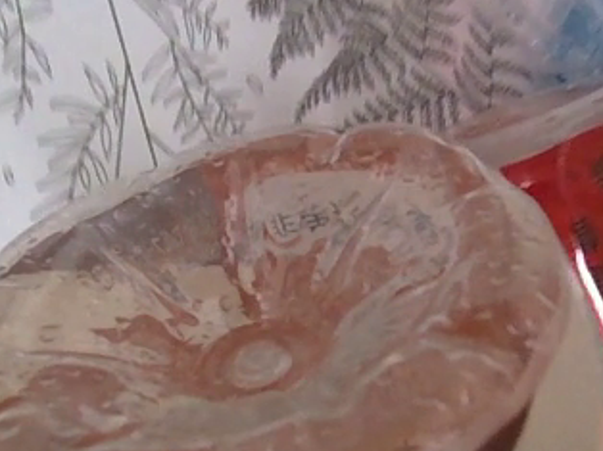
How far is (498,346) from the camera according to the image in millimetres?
63

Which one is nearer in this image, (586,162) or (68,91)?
(586,162)

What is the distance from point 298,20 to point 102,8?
47 millimetres

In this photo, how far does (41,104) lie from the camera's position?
0.516 ft

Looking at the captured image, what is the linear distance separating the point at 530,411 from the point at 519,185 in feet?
0.26

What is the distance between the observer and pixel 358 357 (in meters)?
0.07

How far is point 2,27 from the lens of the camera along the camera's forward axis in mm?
155

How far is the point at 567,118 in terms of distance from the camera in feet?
0.46

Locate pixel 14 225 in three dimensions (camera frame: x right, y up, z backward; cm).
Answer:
(-6.0, 0.0, -15.5)

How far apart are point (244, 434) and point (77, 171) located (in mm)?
112

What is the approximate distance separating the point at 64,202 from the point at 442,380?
4.61 inches

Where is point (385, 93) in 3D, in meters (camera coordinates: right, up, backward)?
(0.021, 0.034, -0.192)

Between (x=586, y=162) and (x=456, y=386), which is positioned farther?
(x=586, y=162)

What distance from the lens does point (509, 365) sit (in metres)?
0.06

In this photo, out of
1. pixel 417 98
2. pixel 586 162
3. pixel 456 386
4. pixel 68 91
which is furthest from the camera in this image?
pixel 417 98

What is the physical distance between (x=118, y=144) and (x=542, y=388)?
0.12m

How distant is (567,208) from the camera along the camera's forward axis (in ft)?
0.43

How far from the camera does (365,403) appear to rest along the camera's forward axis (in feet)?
0.20

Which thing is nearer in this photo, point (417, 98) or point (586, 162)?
point (586, 162)

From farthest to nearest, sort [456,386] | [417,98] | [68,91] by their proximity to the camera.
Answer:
[417,98]
[68,91]
[456,386]

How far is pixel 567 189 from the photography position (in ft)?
0.43

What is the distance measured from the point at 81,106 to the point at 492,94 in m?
0.11

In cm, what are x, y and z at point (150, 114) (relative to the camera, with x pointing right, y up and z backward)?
(-3.4, 2.5, -16.7)
